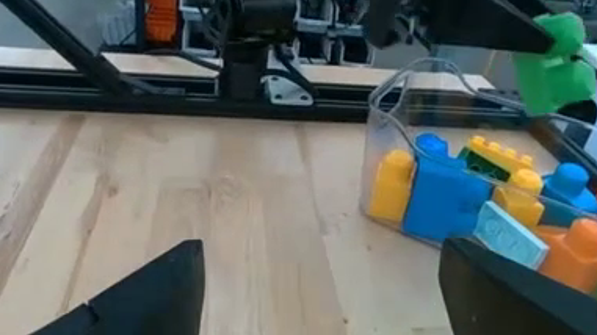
> How close are the fingertips to the small blue brick at <448, 198>, distance-wise? In mm, please. Answer in JSON.
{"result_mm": 324}
